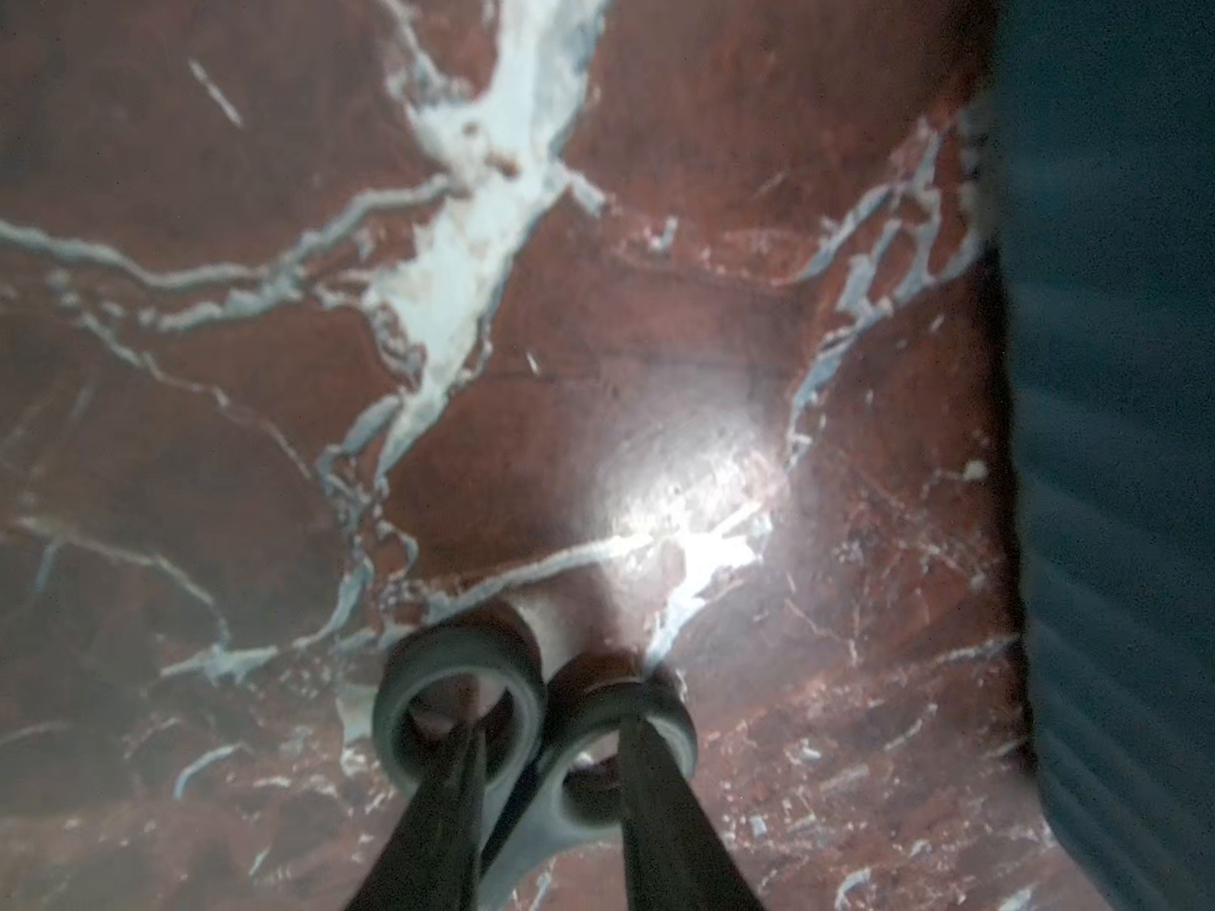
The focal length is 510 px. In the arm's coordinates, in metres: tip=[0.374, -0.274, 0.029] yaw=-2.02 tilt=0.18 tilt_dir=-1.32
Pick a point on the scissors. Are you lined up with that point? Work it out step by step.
Scissors: pixel (548, 802)
Spot straight below the gripper: (549, 729)
Gap right in the picture ≈ -0.001 m
Gap up in the picture ≈ -0.017 m
Picture right, in the arm's axes = (cos(yaw), sin(yaw)) = (cos(-2.02), sin(-2.02)) = (-0.434, -0.901)
Picture up, in the arm's axes = (-sin(yaw), cos(yaw)) = (0.901, -0.434)
Move = gap right × picture right + gap up × picture up = -0.001 × (-0.434, -0.901) + (-0.017) × (0.901, -0.434) = (-0.015, 0.008) m
Target = tip + move = (0.374, -0.274) + (-0.015, 0.008) = (0.359, -0.266) m
Distance to move = √((-0.015)² + 0.008²) = 0.017 m
Lined up (within 0.02 m)? 0.017 < 0.02, so yes
